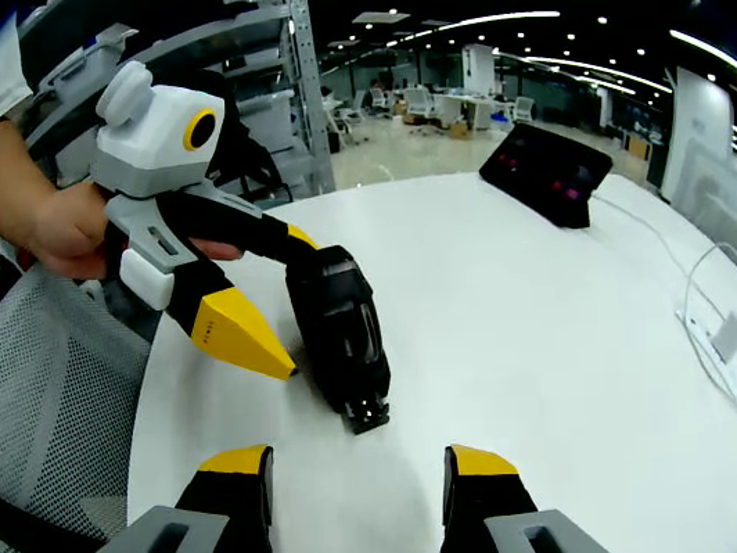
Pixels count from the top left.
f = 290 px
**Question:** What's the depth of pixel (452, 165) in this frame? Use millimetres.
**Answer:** Approximately 2544 millimetres.

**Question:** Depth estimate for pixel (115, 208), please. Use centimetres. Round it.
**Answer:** Approximately 11 centimetres.

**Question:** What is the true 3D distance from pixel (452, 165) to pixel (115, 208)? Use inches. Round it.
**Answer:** Approximately 110 inches.

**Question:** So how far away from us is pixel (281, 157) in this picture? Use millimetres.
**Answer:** Approximately 1004 millimetres.

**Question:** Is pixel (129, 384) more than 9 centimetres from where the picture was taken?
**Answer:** Yes.

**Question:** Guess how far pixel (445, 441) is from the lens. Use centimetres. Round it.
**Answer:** Approximately 16 centimetres.

